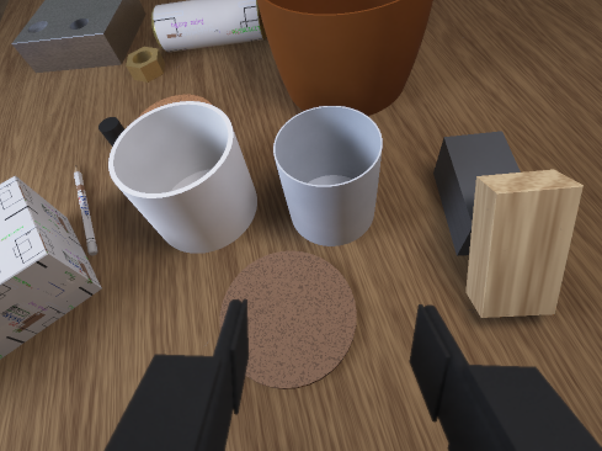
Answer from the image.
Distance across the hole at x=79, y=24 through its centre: 2.5 centimetres
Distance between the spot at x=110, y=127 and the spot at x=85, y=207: 8.9 centimetres
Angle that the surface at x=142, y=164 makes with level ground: 90°
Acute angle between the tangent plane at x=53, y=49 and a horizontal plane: 90°
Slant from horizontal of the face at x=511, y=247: 58°
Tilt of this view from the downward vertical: 31°
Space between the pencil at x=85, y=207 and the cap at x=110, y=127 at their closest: 4.0 centimetres
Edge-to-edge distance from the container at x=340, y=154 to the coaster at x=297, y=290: 1.1 centimetres
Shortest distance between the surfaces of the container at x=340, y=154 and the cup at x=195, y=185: 3.0 centimetres
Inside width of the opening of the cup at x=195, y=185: 8.6 centimetres
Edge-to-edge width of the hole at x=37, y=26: 2.6 centimetres
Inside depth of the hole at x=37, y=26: 0.6 centimetres
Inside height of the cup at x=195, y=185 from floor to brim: 7.9 centimetres
